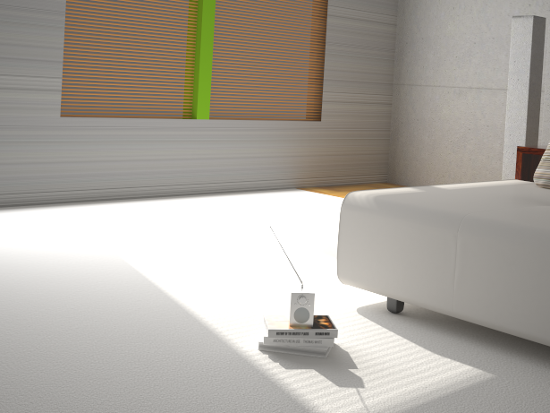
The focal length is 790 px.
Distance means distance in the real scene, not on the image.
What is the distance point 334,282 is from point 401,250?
76 centimetres

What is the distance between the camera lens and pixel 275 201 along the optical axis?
272 inches

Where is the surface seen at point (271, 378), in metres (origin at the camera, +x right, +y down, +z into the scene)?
(-0.01, 0.58, 2.81)

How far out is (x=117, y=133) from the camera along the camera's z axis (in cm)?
642

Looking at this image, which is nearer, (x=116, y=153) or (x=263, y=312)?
(x=263, y=312)

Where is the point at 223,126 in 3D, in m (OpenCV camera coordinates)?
(-0.47, -0.72, 7.11)

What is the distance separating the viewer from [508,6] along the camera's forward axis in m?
7.41

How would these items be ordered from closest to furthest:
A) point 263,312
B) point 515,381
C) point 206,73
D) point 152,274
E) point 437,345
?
point 515,381 < point 437,345 < point 263,312 < point 152,274 < point 206,73

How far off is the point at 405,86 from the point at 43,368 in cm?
631

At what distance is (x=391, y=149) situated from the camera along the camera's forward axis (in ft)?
28.4

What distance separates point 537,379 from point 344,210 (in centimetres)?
119

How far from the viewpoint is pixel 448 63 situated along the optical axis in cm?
799

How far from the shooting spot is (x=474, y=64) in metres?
7.75

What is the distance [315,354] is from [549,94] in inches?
182

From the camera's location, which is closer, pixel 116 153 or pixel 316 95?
pixel 116 153

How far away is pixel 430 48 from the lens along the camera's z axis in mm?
8143

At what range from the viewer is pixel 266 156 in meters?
7.50

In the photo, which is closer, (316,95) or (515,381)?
(515,381)

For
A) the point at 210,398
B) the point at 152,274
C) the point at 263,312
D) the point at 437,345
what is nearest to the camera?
the point at 210,398

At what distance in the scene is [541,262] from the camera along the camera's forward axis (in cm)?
297

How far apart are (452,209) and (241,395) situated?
1.27 metres

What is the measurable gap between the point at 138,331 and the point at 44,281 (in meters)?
0.89

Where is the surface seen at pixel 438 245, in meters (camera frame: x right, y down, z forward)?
(0.69, 0.16, 3.33)
